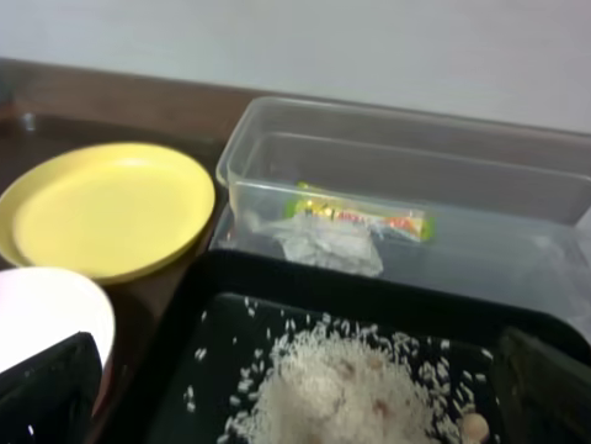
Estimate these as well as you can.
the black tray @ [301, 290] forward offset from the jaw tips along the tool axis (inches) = 7
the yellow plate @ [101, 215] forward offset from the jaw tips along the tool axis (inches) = 10
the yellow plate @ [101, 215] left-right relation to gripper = left
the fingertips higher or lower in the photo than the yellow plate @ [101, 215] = lower
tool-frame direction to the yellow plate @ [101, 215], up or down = down
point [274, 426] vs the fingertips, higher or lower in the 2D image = lower
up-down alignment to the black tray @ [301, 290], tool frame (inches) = down 4
